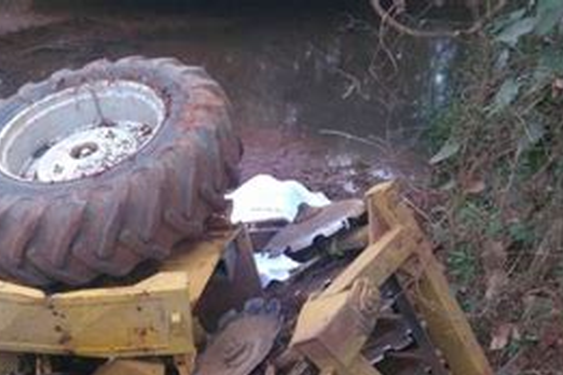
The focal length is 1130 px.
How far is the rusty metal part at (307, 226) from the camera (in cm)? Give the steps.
Opposite edges: (265, 253), (357, 198)
Real size ≈ 40.5 cm
Size in the image = √((357 − 265)² + (253 − 198)²) = 107 px
Distance = focal length × real size / size in the image = 1130 × 40.5 / 107 = 427.7 cm
